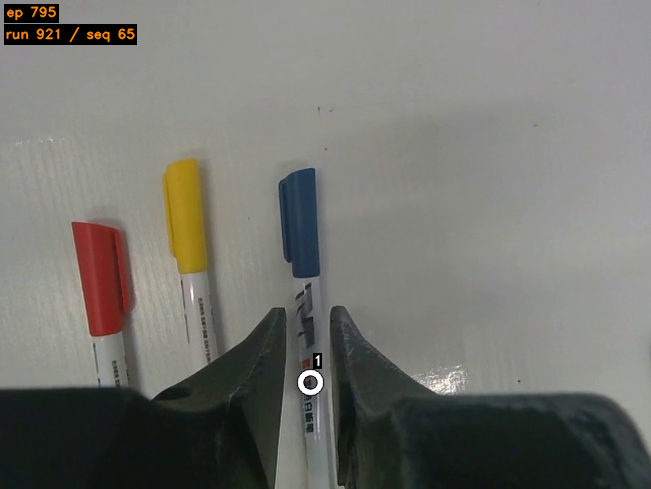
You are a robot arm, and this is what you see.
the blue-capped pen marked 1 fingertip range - 0.031 meters.
